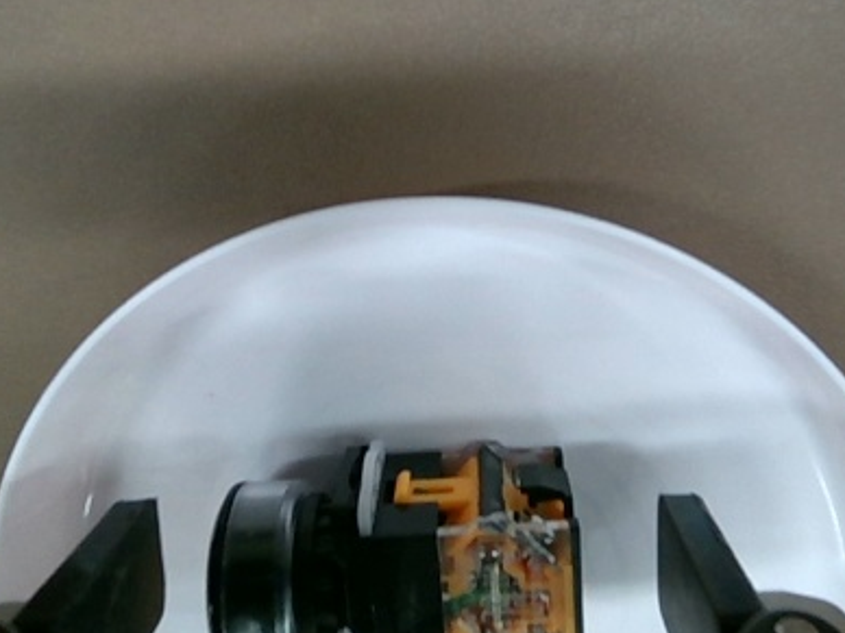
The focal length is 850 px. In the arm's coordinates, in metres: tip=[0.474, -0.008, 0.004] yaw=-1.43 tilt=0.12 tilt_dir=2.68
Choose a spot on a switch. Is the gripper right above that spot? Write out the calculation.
Switch: pixel (399, 577)
Going straight down, the gripper lands at: (408, 512)
Error right in the picture: about 0.000 m
Error up in the picture: about -0.002 m
Picture right, in the arm's axes = (cos(yaw), sin(yaw)) = (cos(-1.43), sin(-1.43)) = (0.140, -0.990)
Picture up, in the arm's axes = (-sin(yaw), cos(yaw)) = (0.990, 0.140)
Move = error right * picture right + error up * picture up = 0.000 * (0.140, -0.990) + (-0.002) * (0.990, 0.140) = (-0.002, 0.000) m
New position = tip + move = (0.474, -0.008) + (-0.002, 0.000) = (0.472, -0.008) m
Length of the move = sqrt((-0.002)^2 + 0.000^2) = 0.002 m
Lined up (within 0.02 m)? 0.002 < 0.02, so yes
